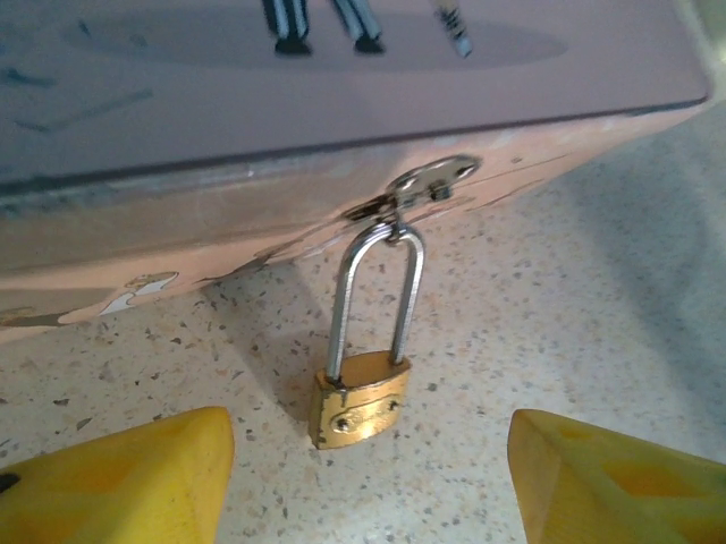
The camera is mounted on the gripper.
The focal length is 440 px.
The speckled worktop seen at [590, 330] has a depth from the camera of 8.5 inches.
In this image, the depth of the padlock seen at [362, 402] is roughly 5.0 inches.
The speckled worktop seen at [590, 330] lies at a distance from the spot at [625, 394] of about 1.4 inches.
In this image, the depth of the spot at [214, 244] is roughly 3.5 inches.
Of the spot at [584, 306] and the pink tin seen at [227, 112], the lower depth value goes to the pink tin seen at [227, 112].
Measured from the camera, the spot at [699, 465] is 2.6 inches away.
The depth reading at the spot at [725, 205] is 12.7 inches.
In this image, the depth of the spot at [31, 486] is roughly 2.4 inches.
